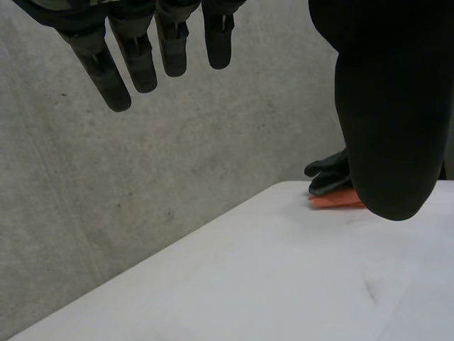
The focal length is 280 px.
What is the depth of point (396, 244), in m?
0.456
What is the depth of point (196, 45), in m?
0.809
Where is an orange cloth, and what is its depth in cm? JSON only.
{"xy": [340, 200], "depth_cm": 64.3}
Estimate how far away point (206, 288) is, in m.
0.495
